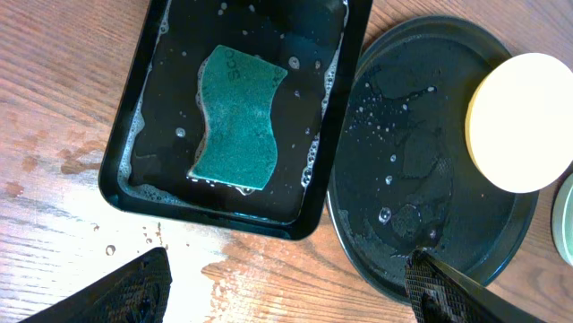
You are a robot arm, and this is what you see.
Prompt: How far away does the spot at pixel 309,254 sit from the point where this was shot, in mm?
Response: roughly 320 millimeters

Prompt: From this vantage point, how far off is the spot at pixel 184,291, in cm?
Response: roughly 27.3 centimeters

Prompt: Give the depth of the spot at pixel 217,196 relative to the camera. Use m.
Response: roughly 0.276 meters

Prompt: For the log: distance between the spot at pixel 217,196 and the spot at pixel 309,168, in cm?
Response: roughly 9.8 centimeters

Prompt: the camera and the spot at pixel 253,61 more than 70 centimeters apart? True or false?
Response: false

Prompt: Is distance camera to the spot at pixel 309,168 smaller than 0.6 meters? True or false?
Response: true

